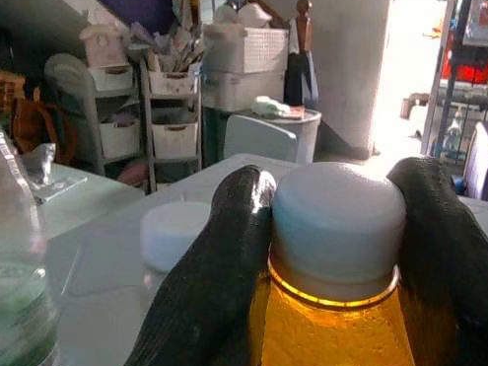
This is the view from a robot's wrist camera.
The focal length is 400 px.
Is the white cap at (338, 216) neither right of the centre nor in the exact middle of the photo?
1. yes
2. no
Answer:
2.
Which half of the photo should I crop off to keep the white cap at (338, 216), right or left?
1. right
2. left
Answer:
2.
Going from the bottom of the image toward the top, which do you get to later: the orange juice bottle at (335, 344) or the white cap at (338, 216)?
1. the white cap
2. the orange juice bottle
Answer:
1.
